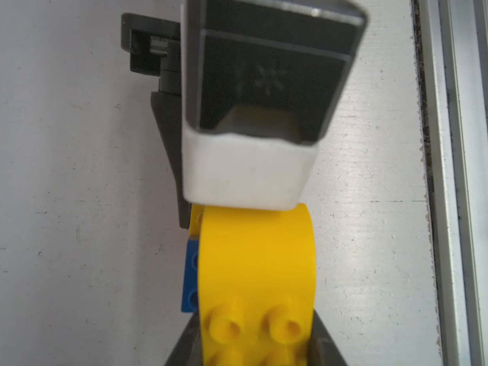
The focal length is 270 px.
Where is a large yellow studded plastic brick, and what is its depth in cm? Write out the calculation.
Location: (256, 270)
Edges: (198, 294), (314, 294)
Span in the image = 314 - 198 = 116 px
Real span ~ 3.2 cm
Depth = focal length * real span / span in the image = 270 * 3.2 / 116 = 7.4 cm
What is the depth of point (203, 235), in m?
0.077
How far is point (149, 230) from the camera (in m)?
0.205
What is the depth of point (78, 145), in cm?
21.3
